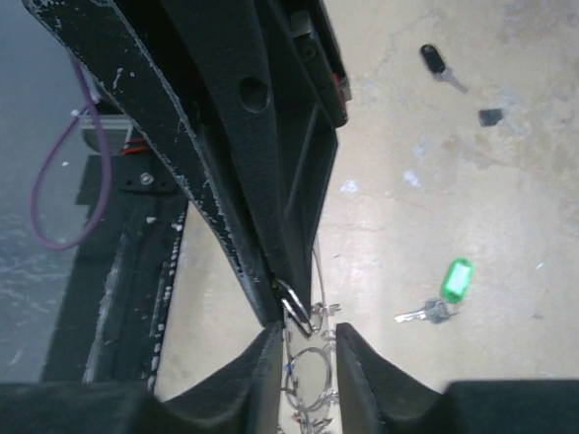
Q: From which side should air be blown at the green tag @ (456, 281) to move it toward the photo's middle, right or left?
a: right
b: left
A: a
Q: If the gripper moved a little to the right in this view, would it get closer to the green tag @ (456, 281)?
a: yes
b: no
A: a
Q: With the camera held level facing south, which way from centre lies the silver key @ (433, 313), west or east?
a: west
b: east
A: a
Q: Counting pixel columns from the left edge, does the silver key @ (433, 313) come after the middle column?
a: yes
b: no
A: a
